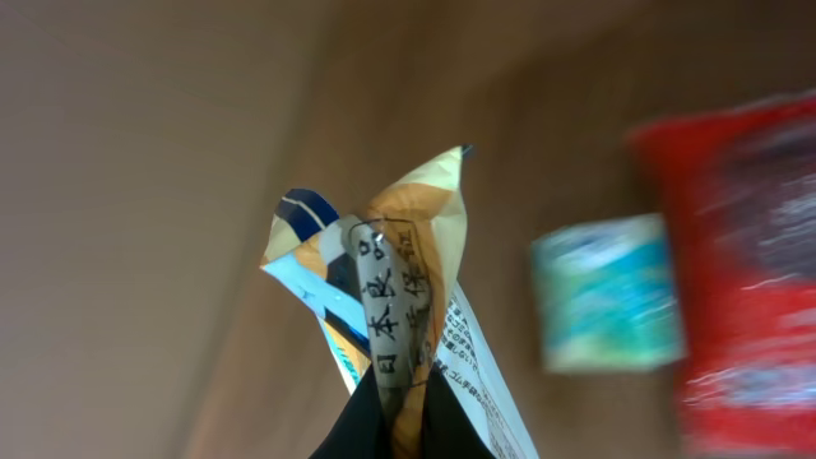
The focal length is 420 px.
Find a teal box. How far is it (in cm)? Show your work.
Pixel: (608, 293)
Edges: (594, 221), (616, 372)
Apparent span = √((616 - 594)² + (372 - 221)²) = 153 px
Actual span ≈ 8.4 cm
Distance = focal length · actual span / apparent span = 420 · 8.4 / 153 = 23.1 cm
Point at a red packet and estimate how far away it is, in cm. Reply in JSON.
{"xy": [751, 269], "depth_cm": 18.8}
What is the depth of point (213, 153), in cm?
35.8
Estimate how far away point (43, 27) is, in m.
0.249
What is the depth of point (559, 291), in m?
0.236
